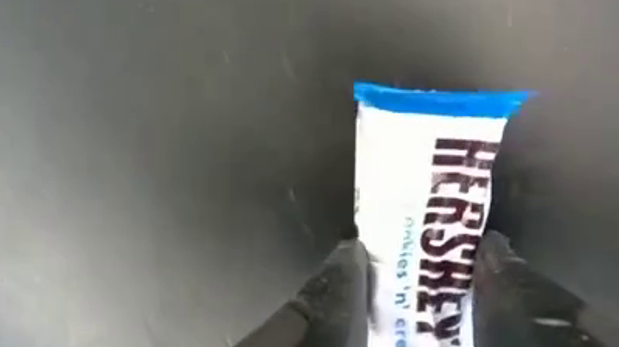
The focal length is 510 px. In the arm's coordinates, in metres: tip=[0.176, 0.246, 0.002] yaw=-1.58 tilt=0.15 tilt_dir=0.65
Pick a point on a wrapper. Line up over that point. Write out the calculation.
Wrapper: at (428, 132)
Spot straight below the gripper: (426, 263)
Offset right in the picture ≈ -0.001 m
Offset up in the picture ≈ 0.029 m
Picture right, in the arm's axes = (cos(yaw), sin(yaw)) = (cos(-1.58), sin(-1.58)) = (-0.009, -1.000)
Picture up, in the arm's axes = (-sin(yaw), cos(yaw)) = (1.000, -0.009)
Move = offset right × picture right + offset up × picture up = -0.001 × (-0.009, -1.000) + 0.029 × (1.000, -0.009) = (0.029, 0.001) m
Goal = tip + move = (0.176, 0.246) + (0.029, 0.001) = (0.205, 0.247) m
Length of the move = √(0.029² + 0.001²) = 0.029 m
Already lined up (within 0.02 m)? 0.029 ≥ 0.02, so no
